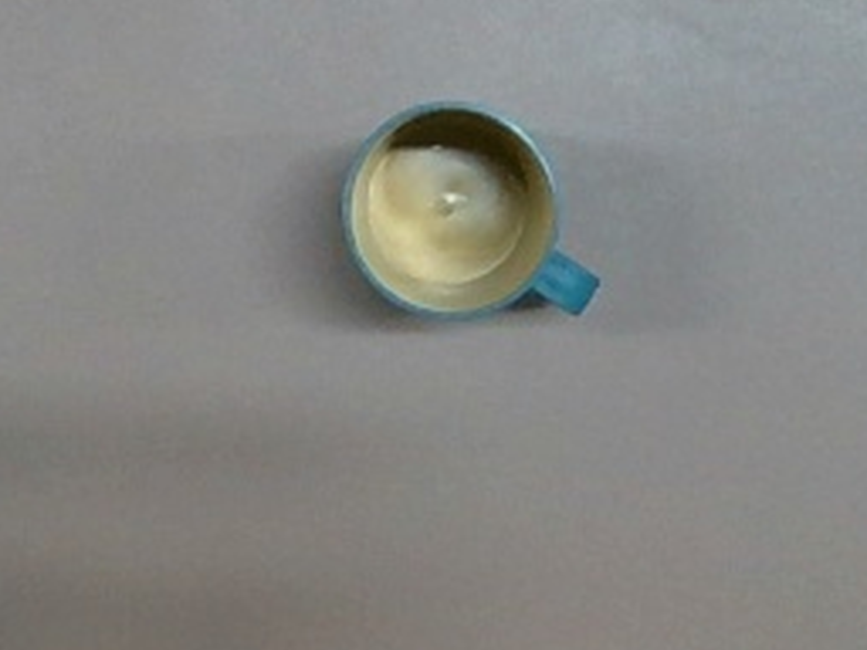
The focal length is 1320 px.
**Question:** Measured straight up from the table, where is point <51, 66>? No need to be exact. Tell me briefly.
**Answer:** It's 0cm up.

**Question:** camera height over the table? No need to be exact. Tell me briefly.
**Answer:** The camera is at 60cm.

